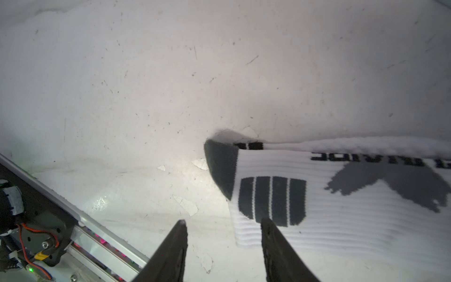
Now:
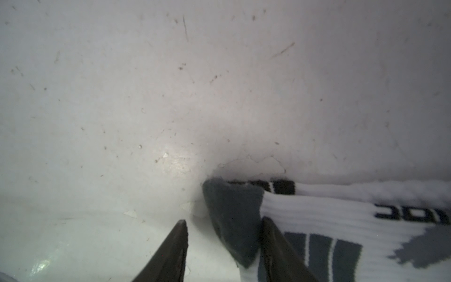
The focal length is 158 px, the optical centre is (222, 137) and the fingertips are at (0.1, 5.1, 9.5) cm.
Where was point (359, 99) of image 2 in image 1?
[302, 86]
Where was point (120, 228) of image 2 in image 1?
[155, 178]
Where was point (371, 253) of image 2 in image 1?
[313, 186]
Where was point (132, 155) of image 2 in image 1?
[164, 129]
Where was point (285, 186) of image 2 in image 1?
[256, 145]
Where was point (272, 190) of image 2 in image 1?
[247, 147]
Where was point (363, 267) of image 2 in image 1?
[309, 197]
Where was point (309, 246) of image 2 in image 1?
[272, 184]
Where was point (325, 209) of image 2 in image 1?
[279, 155]
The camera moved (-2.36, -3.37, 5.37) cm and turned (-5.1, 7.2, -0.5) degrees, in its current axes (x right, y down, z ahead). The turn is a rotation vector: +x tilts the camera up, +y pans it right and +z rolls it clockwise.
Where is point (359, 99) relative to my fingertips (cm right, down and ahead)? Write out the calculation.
In image 1: (302, 86)
Lens distortion: small
With the camera's turn undone = (302, 86) rotated by (5.1, -7.2, 0.5) degrees = (281, 74)
Disparity in x = 281 - 359 = -78 px
Pixels from centre = 281 - 222 = 59 px
Depth = (focal length * move right - pixels from centre * move ahead) / disparity = (158 * (-2.36) - 59 * 5.37) / (-78) = (-372.88 - 316.83) / (-78) = -689.71 / (-78) = 8.8 cm
Right of the camera = (x - centre x) * depth / focal length = (359 - 222) * 8.8 / 158 = 7.6 cm
Down from the camera = (y - centre y) * depth / focal length = (99 - 137) * 8.8 / 158 = -2.1 cm
From the fingertips = (right, down, depth) - fingertips = (7.6, -2.1, 8.8) - (0.1, 5.1, 9.5) = (7.5, -7.2, -0.7) cm
Between the fingers? no
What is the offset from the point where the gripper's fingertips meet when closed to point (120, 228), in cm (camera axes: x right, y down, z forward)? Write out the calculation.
In image 1: (155, 178)
Lens distortion: small
With the camera's turn undone = (155, 178) rotated by (5.1, -7.2, 0.5) degrees = (131, 165)
Disparity in y = 165 - 228 = -63 px
Pixels from centre = 165 - 137 = 28 px
Depth = (focal length * move down - pixels from centre * move ahead) / disparity = (158 * (-3.37) - 28 * 5.37) / (-63) = (-532.46 - 150.36) / (-63) = -682.82 / (-63) = 10.8 cm
Right of the camera: about -7.0 cm
Down from the camera: about 5.8 cm
From the fingertips = (right, down, depth) - fingertips = (-7.0, 5.8, 10.8) - (0.1, 5.1, 9.5) = (-7.1, 0.7, 1.3) cm
Between the fingers? no
